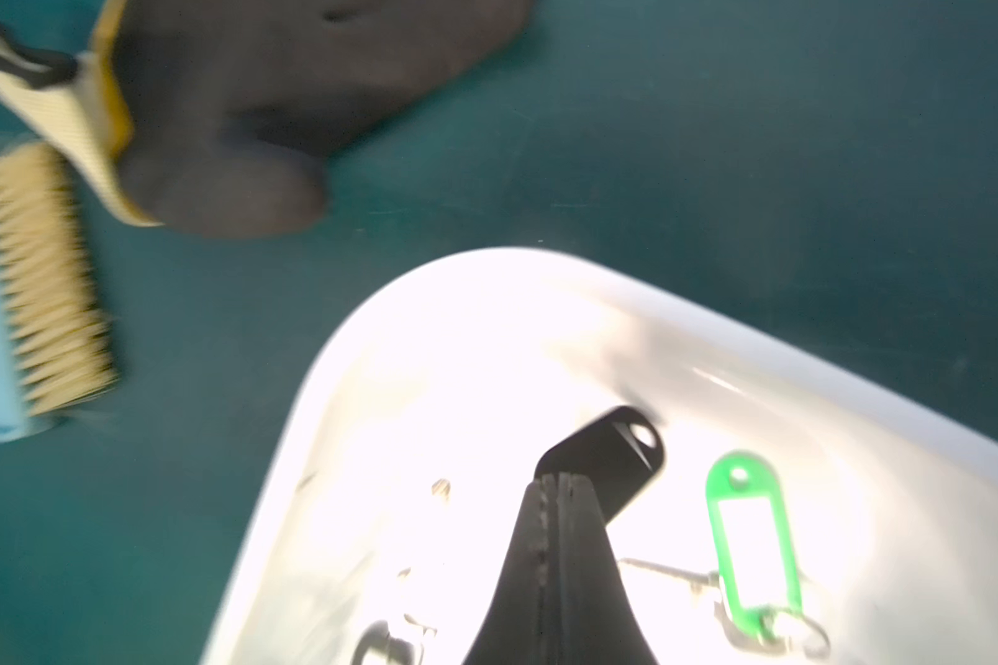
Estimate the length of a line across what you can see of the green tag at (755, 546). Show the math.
Physical size ≈ 2.1 cm
Edges: (716, 553), (790, 540)
Size in pixels = √((790 − 716)² + (553 − 540)²) = 75 px
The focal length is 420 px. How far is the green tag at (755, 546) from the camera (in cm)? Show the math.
Distance from the camera = focal length × physical size ÷ size in pixels = 420 × 2.1 ÷ 75 = 11.8 cm
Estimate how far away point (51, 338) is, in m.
0.17
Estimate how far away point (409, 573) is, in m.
0.14
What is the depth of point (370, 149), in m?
0.16
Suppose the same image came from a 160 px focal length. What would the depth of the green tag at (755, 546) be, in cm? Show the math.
Distance from the camera = focal length × physical size ÷ size in pixels = 160 × 2.1 ÷ 75 = 4.5 cm
